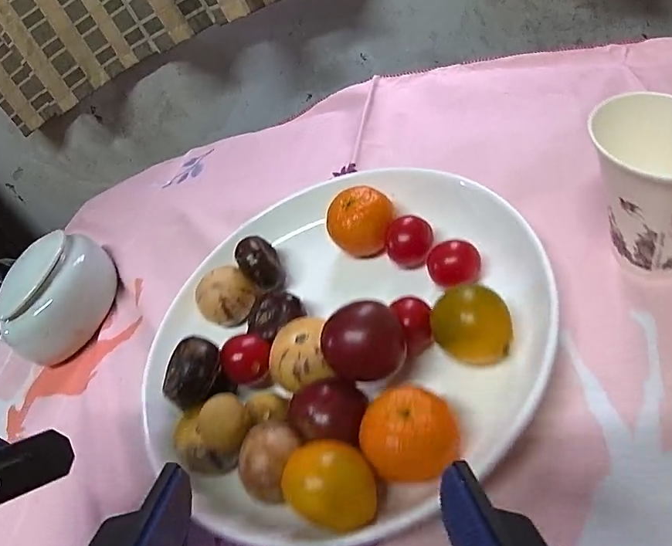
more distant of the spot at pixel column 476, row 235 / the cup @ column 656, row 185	spot at pixel column 476, row 235
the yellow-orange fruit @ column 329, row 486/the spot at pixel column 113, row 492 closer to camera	yellow-orange fruit @ column 329, row 486
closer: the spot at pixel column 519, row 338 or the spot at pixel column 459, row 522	spot at pixel column 459, row 522
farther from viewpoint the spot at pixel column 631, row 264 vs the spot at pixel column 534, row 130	spot at pixel column 534, row 130
